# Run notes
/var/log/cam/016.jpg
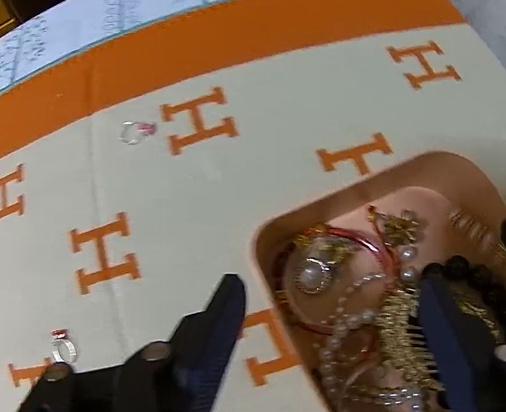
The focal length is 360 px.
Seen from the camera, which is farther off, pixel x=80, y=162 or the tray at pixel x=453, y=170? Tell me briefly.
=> pixel x=80, y=162
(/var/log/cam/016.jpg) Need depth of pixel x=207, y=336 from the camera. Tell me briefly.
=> 87 mm from the camera.
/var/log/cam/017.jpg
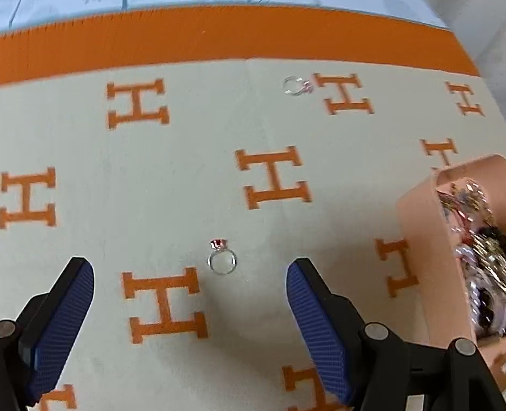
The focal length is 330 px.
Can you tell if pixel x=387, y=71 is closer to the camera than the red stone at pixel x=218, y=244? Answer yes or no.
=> no
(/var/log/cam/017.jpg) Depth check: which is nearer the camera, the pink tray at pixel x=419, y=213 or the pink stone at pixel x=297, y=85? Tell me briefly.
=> Should be the pink tray.
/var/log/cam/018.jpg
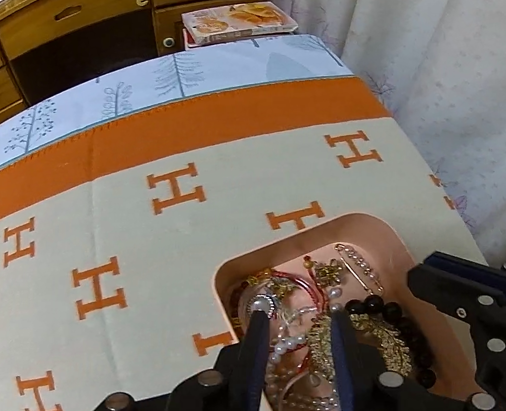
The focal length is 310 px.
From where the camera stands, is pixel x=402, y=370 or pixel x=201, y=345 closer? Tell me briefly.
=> I'd say pixel x=402, y=370.
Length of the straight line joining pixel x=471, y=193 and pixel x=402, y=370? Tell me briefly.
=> It comes to 342 mm.
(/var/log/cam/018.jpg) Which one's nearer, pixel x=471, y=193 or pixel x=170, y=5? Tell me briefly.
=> Pretty sure it's pixel x=471, y=193.
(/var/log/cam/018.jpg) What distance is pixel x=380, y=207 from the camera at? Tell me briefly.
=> I'd say 257 mm.
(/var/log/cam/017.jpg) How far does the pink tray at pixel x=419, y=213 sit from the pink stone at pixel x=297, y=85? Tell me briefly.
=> That's roughly 139 mm.
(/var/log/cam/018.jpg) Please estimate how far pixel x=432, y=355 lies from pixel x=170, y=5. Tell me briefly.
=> Roughly 983 mm in a straight line.
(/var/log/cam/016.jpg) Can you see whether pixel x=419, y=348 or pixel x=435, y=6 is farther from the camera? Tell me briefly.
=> Pixel x=435, y=6.
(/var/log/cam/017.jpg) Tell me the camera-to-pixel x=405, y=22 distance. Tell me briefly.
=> Roughly 339 mm from the viewpoint.
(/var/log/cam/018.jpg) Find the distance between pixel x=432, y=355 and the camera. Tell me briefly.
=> 178 mm.
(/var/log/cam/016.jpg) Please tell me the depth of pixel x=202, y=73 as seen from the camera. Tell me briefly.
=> Looks like 252 mm.
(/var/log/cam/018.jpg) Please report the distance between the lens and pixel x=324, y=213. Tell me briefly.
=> Pixel x=324, y=213 sits about 253 mm away.
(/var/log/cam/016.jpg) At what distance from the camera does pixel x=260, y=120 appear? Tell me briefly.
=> Approximately 232 mm.
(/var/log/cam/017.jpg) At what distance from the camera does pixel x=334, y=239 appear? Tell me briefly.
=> Its depth is about 224 mm.
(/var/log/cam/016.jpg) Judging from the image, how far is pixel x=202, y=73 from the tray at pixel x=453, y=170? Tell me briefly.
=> Estimated: 185 mm.
